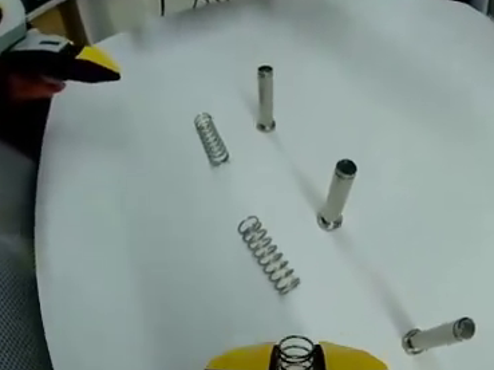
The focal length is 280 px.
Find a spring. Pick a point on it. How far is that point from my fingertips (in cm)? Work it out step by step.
Where the fingertips would meet: pixel (295, 350), depth ≈ 12.5 cm
Spring: pixel (280, 274), depth ≈ 17.4 cm
Ahead = object depth - fingertip depth = 17.4 - 12.5 = 4.9 cm
Right of the fingertips ≈ -0.8 cm
Down from the fingertips ≈ -2.9 cm
Straight-line distance = √(ahead² + right² + down²) = √(4.9² + (-0.8)² + (-2.9)²) = 5.7 cm
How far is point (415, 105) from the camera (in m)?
0.27
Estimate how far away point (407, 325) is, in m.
0.16
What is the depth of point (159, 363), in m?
0.14
